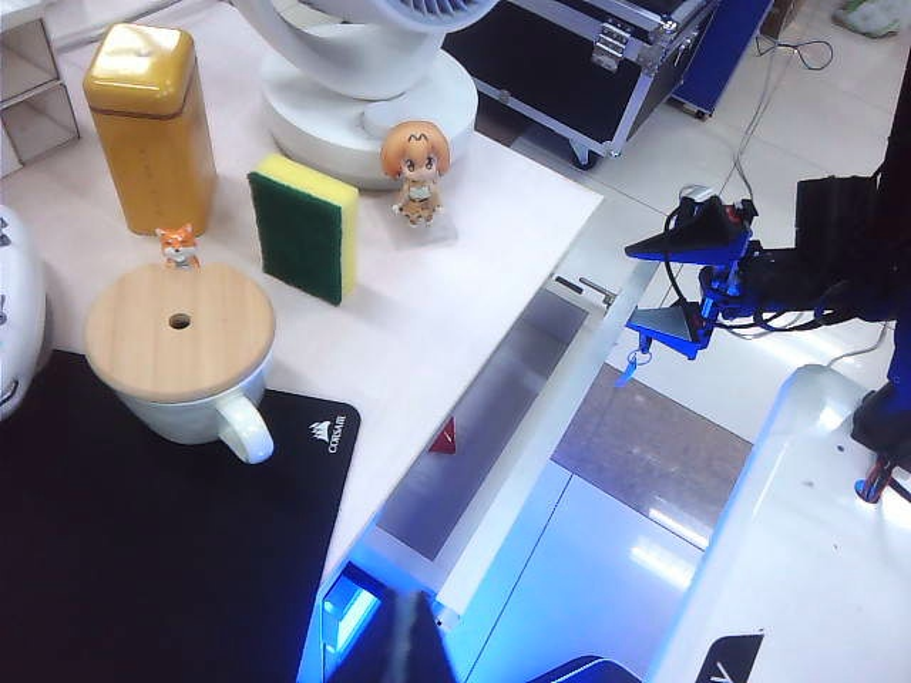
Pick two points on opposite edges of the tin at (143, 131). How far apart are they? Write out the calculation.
True span ≈ 8.3 cm
Edges: (99, 139), (207, 121)
Apparent span = √((207 − 99)² + (139 − 121)²) = 109 px
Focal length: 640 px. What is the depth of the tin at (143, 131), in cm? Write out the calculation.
Distance from the camera = focal length × true span ÷ apparent span = 640 × 8.3 ÷ 109 = 48.7 cm
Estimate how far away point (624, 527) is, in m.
1.229
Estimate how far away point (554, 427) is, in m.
0.514
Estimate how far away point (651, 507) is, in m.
1.262
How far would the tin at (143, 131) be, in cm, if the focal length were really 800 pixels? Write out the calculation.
Distance from the camera = focal length × true span ÷ apparent span = 800 × 8.3 ÷ 109 = 60.9 cm
